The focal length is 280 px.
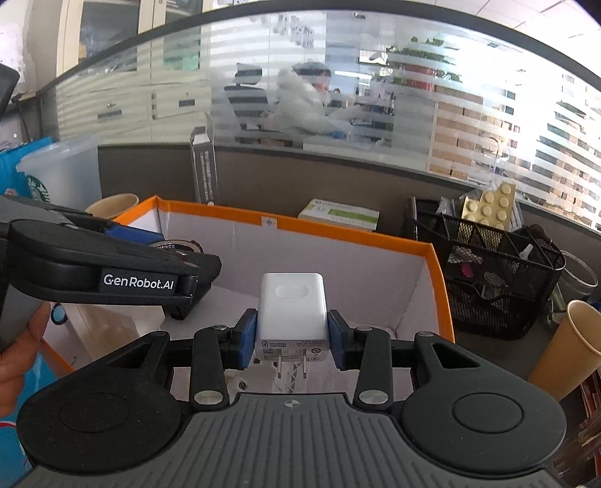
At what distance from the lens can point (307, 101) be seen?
0.32 m

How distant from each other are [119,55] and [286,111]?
380mm

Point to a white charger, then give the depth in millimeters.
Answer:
[292, 313], 128 millimeters

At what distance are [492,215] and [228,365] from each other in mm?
334

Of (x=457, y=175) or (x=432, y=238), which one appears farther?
(x=457, y=175)

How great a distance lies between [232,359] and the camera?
88mm

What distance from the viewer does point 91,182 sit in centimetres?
34.7

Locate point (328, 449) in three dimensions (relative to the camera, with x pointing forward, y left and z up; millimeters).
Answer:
(41, -7, -36)

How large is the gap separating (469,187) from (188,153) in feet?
1.34

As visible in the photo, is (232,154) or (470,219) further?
(232,154)

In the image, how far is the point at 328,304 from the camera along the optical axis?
27.0 centimetres

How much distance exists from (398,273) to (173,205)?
0.741 feet

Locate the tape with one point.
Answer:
(176, 248)

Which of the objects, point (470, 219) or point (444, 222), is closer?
point (444, 222)

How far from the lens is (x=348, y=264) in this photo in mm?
240

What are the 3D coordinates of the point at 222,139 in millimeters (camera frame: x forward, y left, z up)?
(389, 100, 163)

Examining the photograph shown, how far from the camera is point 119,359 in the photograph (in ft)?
0.23

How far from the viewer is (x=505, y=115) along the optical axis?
0.749 feet

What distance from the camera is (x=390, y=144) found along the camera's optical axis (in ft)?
1.01
